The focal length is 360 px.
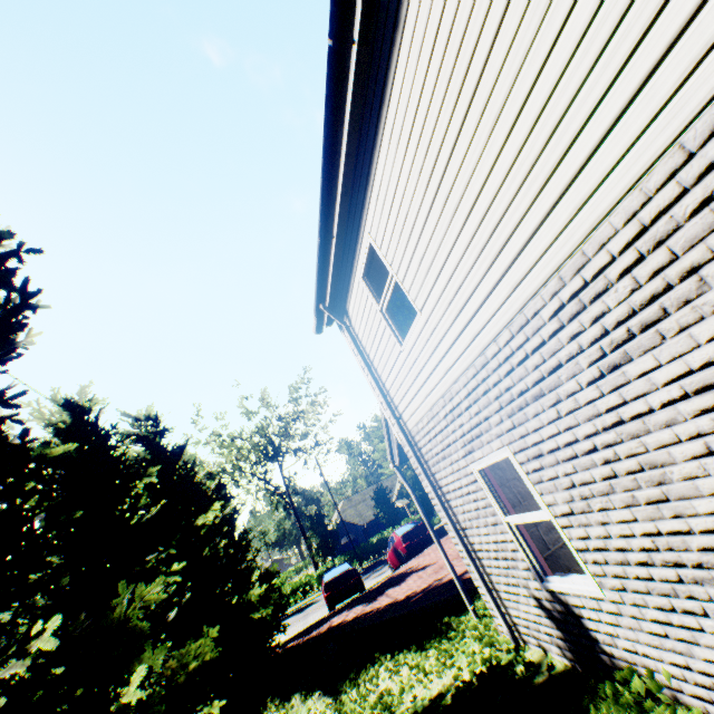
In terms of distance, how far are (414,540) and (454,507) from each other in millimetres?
13083

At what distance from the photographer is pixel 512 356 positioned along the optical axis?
3.49 metres

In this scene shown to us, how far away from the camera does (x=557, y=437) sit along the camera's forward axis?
331 centimetres

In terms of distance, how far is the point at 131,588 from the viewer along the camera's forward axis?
3943 millimetres

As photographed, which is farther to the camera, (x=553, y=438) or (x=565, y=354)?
(x=553, y=438)

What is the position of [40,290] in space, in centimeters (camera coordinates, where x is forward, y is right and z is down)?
(491, -435, -91)

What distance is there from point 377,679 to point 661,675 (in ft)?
19.0

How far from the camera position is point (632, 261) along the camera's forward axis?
226 cm

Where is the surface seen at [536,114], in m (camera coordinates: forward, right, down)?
(2.50, 1.25, -1.70)

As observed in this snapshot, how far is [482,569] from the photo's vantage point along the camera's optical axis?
5.65 metres

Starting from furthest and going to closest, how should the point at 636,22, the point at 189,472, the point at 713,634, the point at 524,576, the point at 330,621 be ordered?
the point at 189,472
the point at 330,621
the point at 524,576
the point at 713,634
the point at 636,22

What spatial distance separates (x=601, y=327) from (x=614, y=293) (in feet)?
0.87

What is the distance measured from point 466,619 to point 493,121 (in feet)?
27.0

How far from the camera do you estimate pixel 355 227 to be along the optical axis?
569 centimetres

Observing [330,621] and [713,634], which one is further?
[330,621]

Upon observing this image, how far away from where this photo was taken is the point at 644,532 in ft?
9.25

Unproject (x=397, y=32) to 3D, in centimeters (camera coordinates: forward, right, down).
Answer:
(344, 39, -312)

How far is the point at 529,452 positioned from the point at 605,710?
2.12 m

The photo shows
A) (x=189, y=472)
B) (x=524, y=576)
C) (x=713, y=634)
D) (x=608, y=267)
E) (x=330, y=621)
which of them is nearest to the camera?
(x=608, y=267)

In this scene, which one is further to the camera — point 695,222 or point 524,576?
point 524,576

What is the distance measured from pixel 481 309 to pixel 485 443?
5.72ft

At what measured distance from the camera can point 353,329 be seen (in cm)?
739

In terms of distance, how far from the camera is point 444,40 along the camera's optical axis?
9.78 feet
